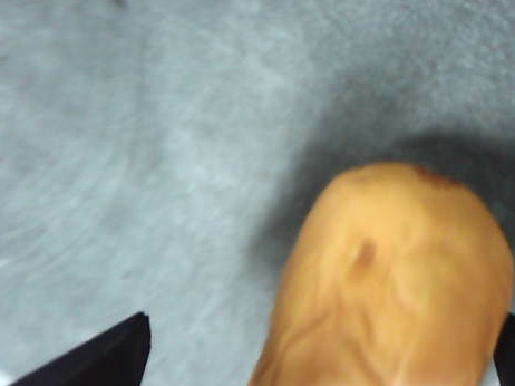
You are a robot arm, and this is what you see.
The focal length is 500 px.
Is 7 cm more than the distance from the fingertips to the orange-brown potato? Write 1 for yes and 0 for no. 1
